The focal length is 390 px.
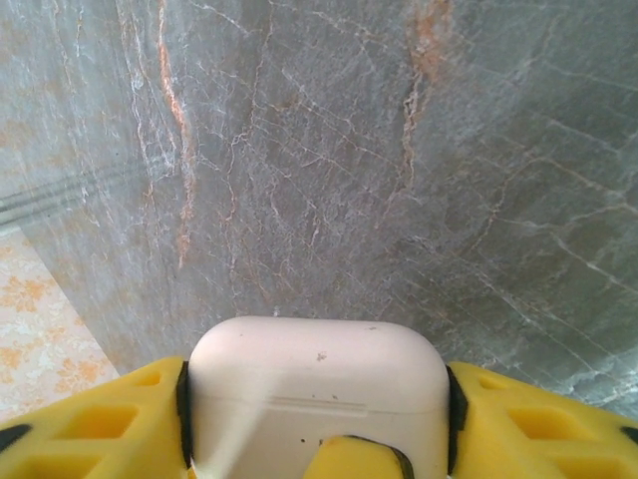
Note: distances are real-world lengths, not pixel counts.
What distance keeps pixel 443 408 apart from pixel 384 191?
0.191 feet

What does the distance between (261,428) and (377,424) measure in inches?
0.89

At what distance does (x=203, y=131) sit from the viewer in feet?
0.50

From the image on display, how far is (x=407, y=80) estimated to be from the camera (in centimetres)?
9.2

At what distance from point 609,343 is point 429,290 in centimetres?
4.4

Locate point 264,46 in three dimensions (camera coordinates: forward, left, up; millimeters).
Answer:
(116, 17, 57)

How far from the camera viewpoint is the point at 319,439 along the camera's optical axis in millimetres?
74

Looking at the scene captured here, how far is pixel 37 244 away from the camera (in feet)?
1.58

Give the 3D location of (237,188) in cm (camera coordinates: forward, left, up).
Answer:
(15.5, 3.4, 1.9)

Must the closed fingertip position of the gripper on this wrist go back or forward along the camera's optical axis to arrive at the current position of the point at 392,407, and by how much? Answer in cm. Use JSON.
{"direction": "back", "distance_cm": 2.2}

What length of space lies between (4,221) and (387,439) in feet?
2.24

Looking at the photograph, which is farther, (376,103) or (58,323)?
(58,323)

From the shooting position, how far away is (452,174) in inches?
3.73

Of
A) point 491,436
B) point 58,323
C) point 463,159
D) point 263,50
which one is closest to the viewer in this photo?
point 491,436

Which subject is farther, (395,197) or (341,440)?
(395,197)

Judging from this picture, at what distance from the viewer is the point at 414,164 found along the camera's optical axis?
100mm

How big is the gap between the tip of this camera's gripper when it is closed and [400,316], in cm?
4.2

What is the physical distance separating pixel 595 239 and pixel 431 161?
39mm

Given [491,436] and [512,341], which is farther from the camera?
[512,341]

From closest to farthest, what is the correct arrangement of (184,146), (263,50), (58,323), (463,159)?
(463,159), (263,50), (184,146), (58,323)

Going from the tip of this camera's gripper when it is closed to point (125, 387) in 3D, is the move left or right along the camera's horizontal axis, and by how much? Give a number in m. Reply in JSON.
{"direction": "left", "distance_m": 0.039}

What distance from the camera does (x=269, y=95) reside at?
123mm

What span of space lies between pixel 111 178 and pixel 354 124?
0.19 meters

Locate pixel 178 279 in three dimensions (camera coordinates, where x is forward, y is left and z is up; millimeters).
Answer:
(234, 87, -26)

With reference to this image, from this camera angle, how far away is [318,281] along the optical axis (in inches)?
5.77

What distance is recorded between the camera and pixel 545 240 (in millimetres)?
87

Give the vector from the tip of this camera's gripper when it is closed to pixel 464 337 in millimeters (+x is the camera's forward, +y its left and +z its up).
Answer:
(20, -41, 6)
